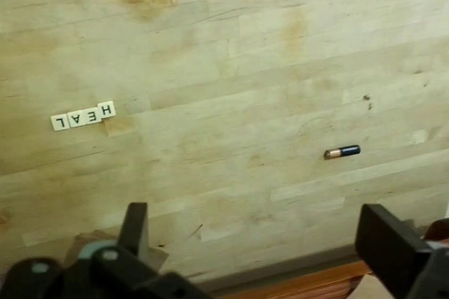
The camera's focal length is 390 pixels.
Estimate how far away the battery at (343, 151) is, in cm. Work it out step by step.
Physical size ≈ 5.6 cm
Opposite edges: (323, 156), (360, 148)
Size in pixels = √((360 − 323)² + (156 − 148)²) = 38 px
Depth = focal length × physical size ÷ size in pixels = 390 × 5.6 ÷ 38 = 57.5 cm
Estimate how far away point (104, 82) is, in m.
0.457
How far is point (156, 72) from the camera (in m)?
0.463
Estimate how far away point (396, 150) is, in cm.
60.0
